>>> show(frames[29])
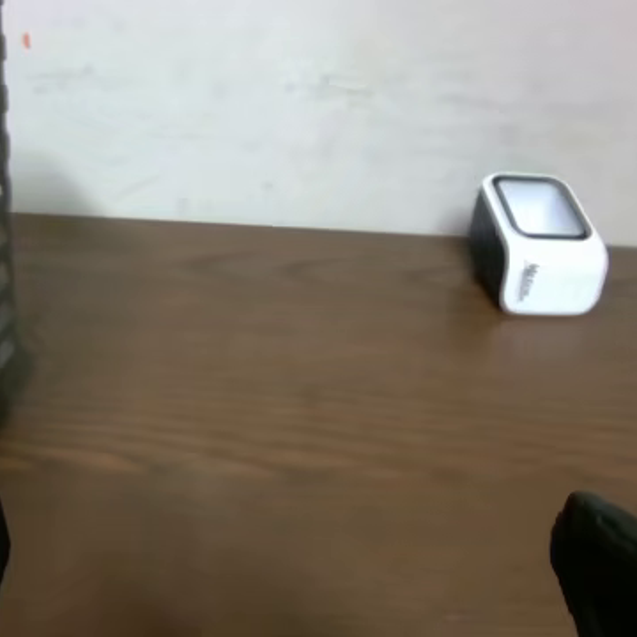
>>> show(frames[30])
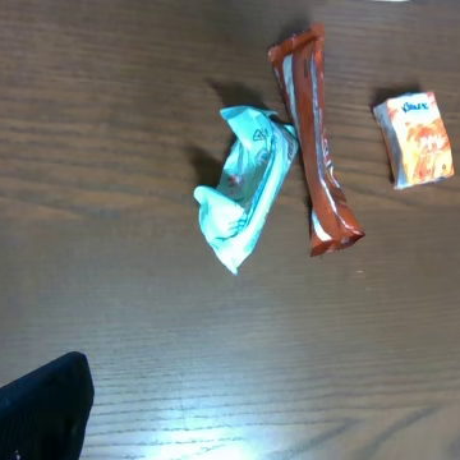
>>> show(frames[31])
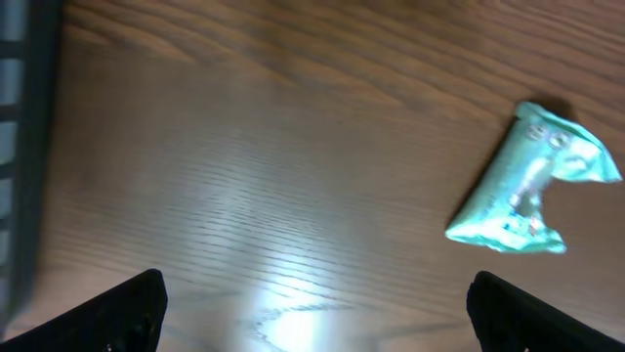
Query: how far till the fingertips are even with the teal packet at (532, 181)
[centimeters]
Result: 13.9cm.
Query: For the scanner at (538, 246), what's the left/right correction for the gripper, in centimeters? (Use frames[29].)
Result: Right: 21.3cm.
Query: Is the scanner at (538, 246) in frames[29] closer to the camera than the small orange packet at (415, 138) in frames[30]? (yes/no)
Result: No.
